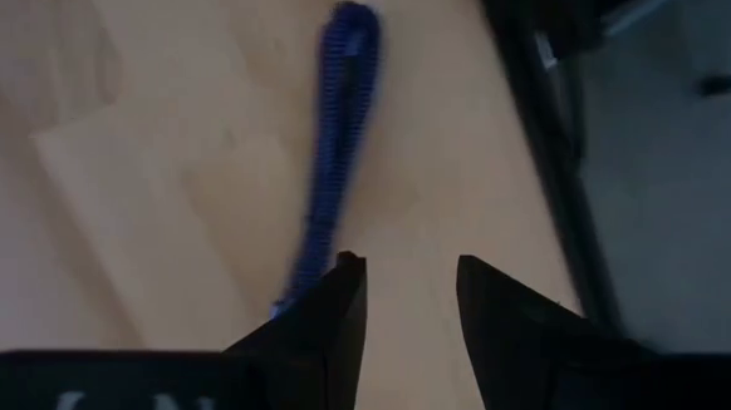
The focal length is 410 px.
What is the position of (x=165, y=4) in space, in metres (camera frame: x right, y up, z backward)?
(-0.084, 0.084, -0.173)

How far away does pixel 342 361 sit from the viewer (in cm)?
6.9

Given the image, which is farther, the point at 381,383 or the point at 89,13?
the point at 381,383

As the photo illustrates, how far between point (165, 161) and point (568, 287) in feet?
0.682

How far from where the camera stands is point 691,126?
0.203 m

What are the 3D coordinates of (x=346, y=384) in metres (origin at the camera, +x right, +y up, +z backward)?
(-0.003, -0.033, -0.075)

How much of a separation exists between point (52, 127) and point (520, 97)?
8.22 inches

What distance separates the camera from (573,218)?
205mm

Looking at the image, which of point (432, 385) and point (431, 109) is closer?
point (431, 109)

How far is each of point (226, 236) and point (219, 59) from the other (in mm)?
78

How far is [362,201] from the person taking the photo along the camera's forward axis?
0.193 meters

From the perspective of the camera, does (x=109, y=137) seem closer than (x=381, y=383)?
Yes

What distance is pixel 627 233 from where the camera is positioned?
20.9cm

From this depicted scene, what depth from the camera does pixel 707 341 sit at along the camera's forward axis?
22.4 centimetres

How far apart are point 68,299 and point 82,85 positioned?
0.095 m

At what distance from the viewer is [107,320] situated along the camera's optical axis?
0.627ft

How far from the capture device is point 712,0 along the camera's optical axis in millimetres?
194

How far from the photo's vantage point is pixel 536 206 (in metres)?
0.202

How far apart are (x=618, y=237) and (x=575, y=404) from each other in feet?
0.618

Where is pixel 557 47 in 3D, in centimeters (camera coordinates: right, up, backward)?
(9.1, 7.5, -18.8)

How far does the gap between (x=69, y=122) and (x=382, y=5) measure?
14.4 centimetres
